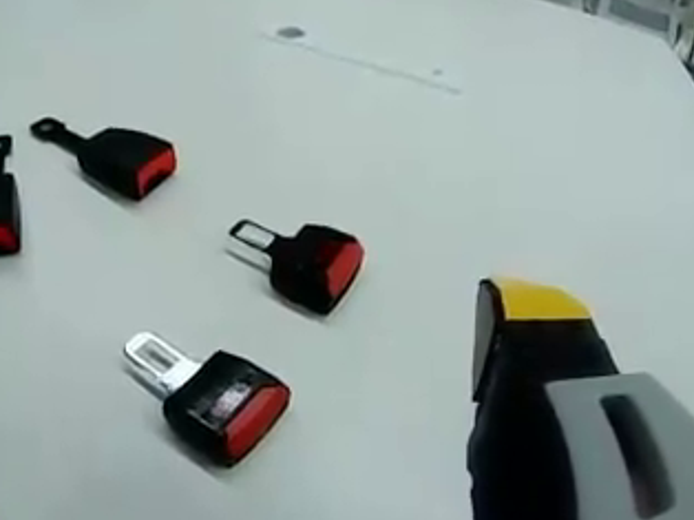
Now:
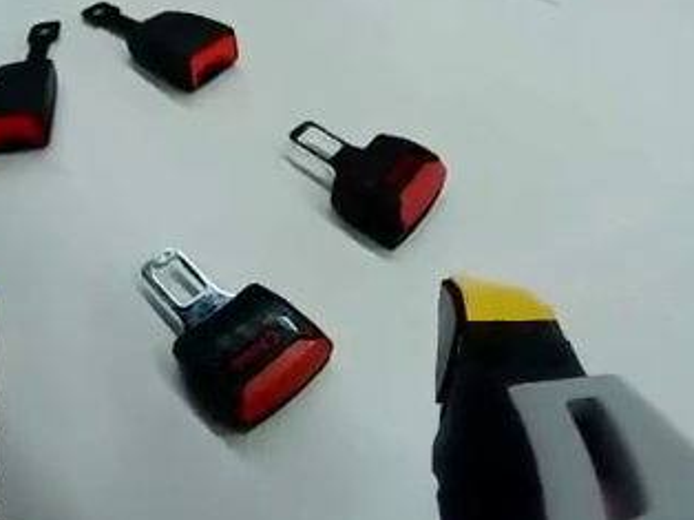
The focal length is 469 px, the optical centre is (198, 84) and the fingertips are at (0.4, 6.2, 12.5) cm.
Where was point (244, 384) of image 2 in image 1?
[225, 427]
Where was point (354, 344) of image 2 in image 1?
[304, 391]
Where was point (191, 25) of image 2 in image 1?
[134, 141]
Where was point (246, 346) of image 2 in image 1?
[222, 397]
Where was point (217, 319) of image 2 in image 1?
[194, 381]
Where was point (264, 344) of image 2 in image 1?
[236, 394]
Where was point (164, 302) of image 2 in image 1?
[146, 374]
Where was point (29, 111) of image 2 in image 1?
[1, 221]
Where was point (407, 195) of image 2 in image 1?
[333, 272]
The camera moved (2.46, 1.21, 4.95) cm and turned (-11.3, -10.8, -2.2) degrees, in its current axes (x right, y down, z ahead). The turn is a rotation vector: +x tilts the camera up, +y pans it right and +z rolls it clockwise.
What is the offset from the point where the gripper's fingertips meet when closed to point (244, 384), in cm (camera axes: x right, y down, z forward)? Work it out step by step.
Same point in image 1: (225, 427)
Lens distortion: too large to triangulate
Estimated depth: about 14.0 cm
Right of the camera: about 1.6 cm
Down from the camera: about 10.6 cm
From the fingertips = (right, down, depth) - fingertips = (1.6, 10.6, 14.0) - (0.4, 6.2, 12.5) = (1.2, 4.4, 1.5) cm
Between the fingers? no
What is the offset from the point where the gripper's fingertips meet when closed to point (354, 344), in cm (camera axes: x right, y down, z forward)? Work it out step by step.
Same point in image 1: (304, 391)
Lens distortion: too large to triangulate
Estimated depth: about 17.2 cm
Right of the camera: about 6.8 cm
Down from the camera: about 11.2 cm
From the fingertips = (right, down, depth) - fingertips = (6.8, 11.2, 17.2) - (0.4, 6.2, 12.5) = (6.4, 5.0, 4.7) cm
Between the fingers? no
